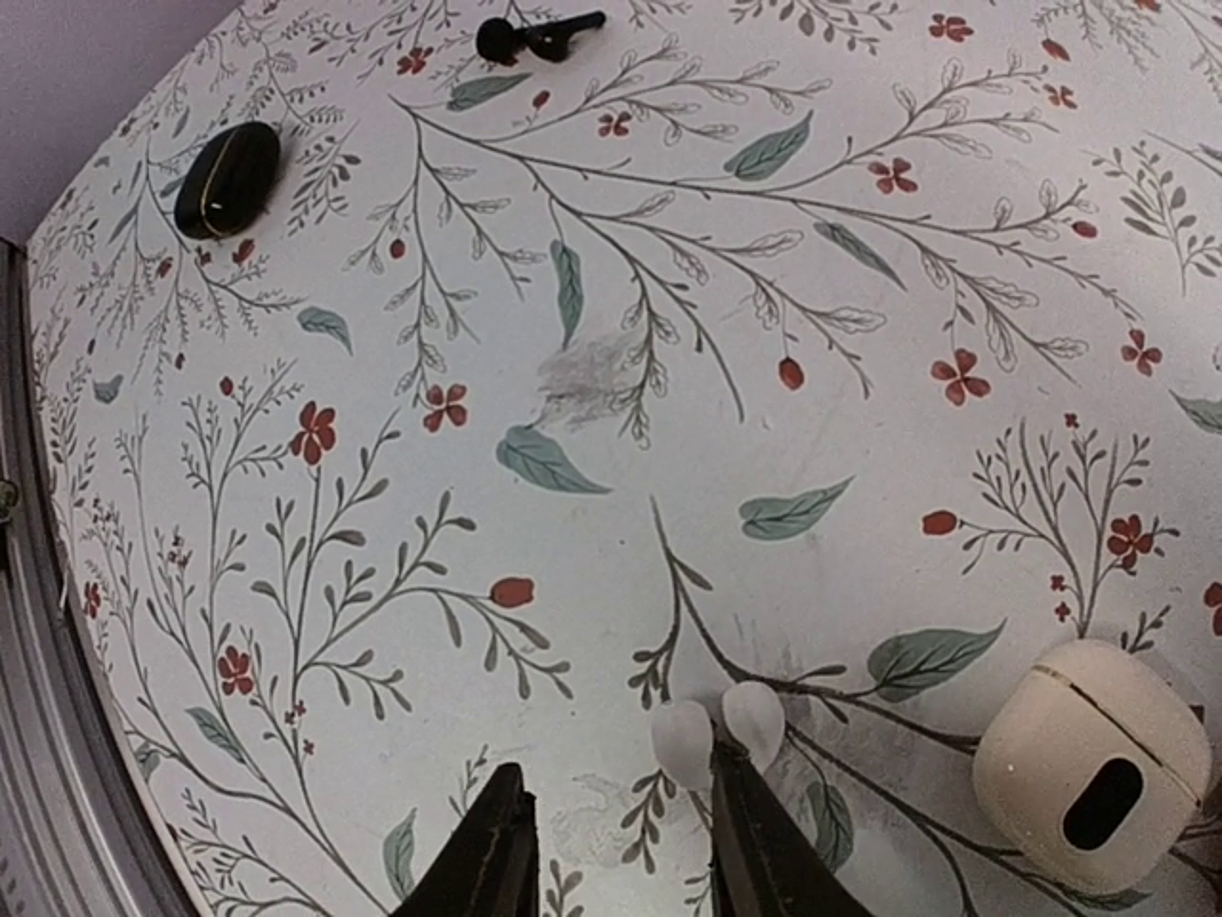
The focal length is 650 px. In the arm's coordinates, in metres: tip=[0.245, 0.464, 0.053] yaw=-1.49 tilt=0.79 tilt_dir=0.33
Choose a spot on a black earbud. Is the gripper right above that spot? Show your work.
Black earbud: pixel (499, 42)
Where the gripper would land: (667, 754)
Offset right in the image ≈ -0.048 m
Offset up in the image ≈ 0.229 m
Image right, in the arm's axes = (cos(yaw), sin(yaw)) = (cos(-1.49), sin(-1.49)) = (0.081, -0.997)
Image up, in the arm's axes = (-sin(yaw), cos(yaw)) = (0.997, 0.081)
Move = offset right · image right + offset up · image up = -0.048 · (0.081, -0.997) + 0.229 · (0.997, 0.081) = (0.224, 0.066) m
Goal = tip + move = (0.245, 0.464) + (0.224, 0.066) = (0.469, 0.530) m
Distance to move = √(0.224² + 0.066²) = 0.234 m
Lined up (within 0.02 m)? 0.234 ≥ 0.02, so no
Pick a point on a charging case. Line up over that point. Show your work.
Charging case: pixel (1093, 759)
Where the gripper would land: (667, 754)
Offset right in the image ≈ 0.086 m
Offset up in the image ≈ -0.007 m
Image right, in the arm's axes = (cos(yaw), sin(yaw)) = (cos(-1.49), sin(-1.49)) = (0.081, -0.997)
Image up, in the arm's axes = (-sin(yaw), cos(yaw)) = (0.997, 0.081)
Move = offset right · image right + offset up · image up = 0.086 · (0.081, -0.997) + (-0.007) · (0.997, 0.081) = (0.000, -0.086) m
Goal = tip + move = (0.245, 0.464) + (0.000, -0.086) = (0.245, 0.378) m
Distance to move = √(0.000² + (-0.086)²) = 0.086 m
Lined up already (within 0.02 m)? 0.086 ≥ 0.02, so no
